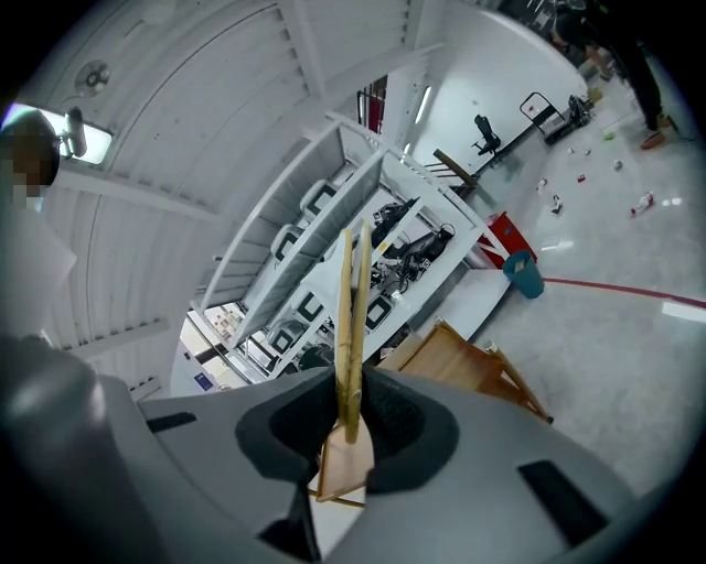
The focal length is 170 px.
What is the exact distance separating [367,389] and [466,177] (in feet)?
15.127

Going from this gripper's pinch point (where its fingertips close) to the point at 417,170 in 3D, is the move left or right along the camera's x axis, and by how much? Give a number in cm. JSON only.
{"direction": "right", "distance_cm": 43.3}

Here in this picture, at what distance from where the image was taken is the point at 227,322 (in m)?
1.157

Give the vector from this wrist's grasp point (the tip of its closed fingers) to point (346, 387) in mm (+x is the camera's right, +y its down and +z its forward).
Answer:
(4, 10, -12)

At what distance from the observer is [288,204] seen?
1.274 metres

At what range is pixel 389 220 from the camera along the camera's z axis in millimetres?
1156

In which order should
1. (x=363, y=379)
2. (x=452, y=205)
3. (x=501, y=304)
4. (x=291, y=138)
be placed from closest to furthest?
1. (x=363, y=379)
2. (x=501, y=304)
3. (x=452, y=205)
4. (x=291, y=138)

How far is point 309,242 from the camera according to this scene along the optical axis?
116.3cm

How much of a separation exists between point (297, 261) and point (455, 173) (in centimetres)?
430.6

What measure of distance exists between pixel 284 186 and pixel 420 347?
4.289 ft

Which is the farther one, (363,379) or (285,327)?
(285,327)

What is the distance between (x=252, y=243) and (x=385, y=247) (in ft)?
3.535

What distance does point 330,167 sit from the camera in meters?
1.346

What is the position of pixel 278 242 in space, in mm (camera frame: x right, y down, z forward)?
(-551, -326, 1178)

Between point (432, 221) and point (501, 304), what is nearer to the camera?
point (501, 304)

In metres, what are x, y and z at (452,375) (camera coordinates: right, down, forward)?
(0.247, 0.218, 0.343)

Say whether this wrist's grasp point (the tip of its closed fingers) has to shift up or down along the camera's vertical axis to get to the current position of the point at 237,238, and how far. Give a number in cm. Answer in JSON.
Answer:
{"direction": "up", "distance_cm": 39.5}

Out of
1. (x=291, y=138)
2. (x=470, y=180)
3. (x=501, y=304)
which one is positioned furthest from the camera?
(x=470, y=180)

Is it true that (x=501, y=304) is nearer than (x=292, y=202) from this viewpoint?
Yes

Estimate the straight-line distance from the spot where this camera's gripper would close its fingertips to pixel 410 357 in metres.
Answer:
0.510

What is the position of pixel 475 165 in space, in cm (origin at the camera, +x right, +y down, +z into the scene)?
(324.2, -314.6, 319.5)

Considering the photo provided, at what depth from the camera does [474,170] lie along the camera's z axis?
130.82 inches

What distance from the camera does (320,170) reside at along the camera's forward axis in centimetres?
126.1

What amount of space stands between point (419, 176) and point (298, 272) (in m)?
1.412

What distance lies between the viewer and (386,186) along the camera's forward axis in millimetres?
1474

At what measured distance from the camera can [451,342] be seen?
0.425 meters

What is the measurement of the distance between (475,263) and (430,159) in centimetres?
467.9
